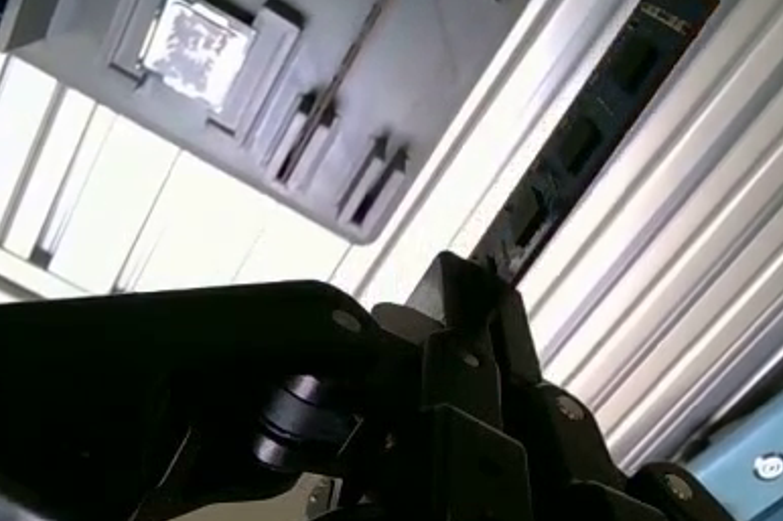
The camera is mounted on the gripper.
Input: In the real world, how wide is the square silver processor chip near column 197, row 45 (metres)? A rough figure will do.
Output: approximately 0.04 metres
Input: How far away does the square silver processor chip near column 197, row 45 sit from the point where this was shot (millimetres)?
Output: approximately 314 millimetres
